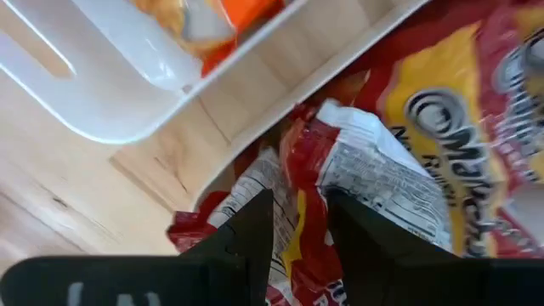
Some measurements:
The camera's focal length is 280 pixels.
As far as I can tell, the spot at (67, 195) is 205 millimetres from the camera.
The spot at (35, 217) appears at a camera distance of 209 millimetres.
The distance separating the spot at (207, 120) and the spot at (249, 75) is roughly 43 millimetres.
Relative to the camera, the spot at (406, 82) sits at a depth of 117 millimetres.
The spot at (283, 30) has a depth from the camera of 174 millimetres.
The range from the camera to the spot at (256, 114) is 193 millimetres.
